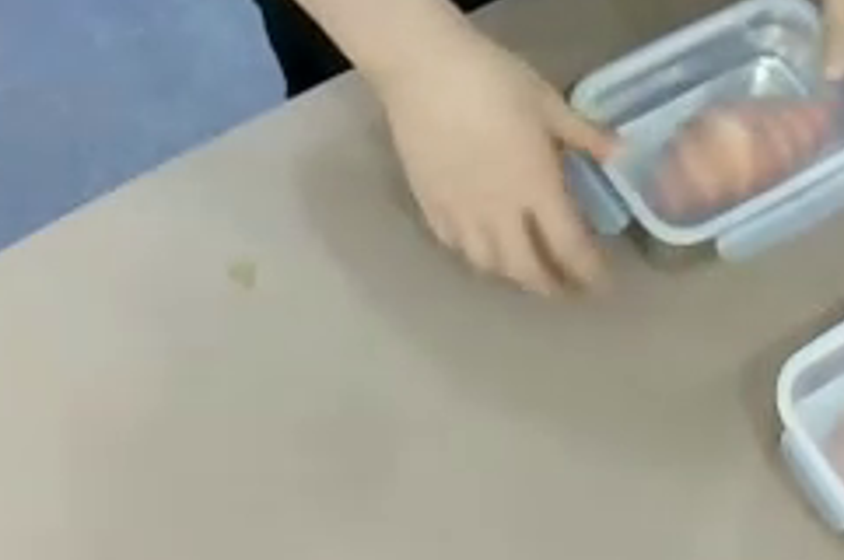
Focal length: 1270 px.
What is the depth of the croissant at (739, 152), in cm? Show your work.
Real size ≈ 5.8 cm
Edges: (718, 109), (759, 190)
Apparent size = sqrt((759 - 718)^2 + (190 - 109)^2) = 91 px
Depth = focal length * real size / apparent size = 1270 * 5.8 / 91 = 80.9 cm
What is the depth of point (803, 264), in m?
0.81
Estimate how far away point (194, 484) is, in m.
0.75
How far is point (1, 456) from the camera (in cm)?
75.4
